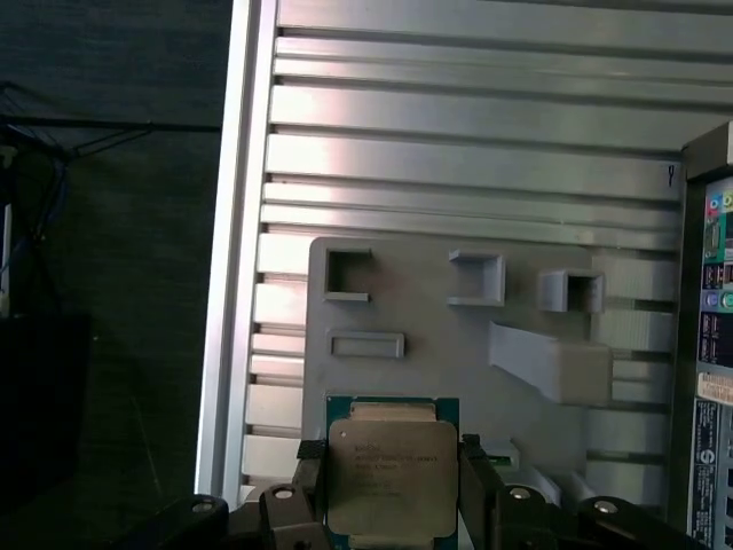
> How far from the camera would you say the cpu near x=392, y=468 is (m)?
The camera is separated from the cpu near x=392, y=468 by 0.149 metres.
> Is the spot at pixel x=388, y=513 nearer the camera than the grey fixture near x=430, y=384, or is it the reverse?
Of the spot at pixel x=388, y=513 and the grey fixture near x=430, y=384, nearest the camera position is the spot at pixel x=388, y=513.
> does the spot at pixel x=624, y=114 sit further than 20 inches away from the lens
No
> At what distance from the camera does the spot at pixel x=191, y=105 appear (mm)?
From the lens, the spot at pixel x=191, y=105 is about 1253 millimetres away.
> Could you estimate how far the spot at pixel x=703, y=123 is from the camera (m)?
Relative to the camera, the spot at pixel x=703, y=123 sits at a depth of 0.356 metres.
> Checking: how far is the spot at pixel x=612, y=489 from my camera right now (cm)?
The camera is separated from the spot at pixel x=612, y=489 by 35.0 centimetres.
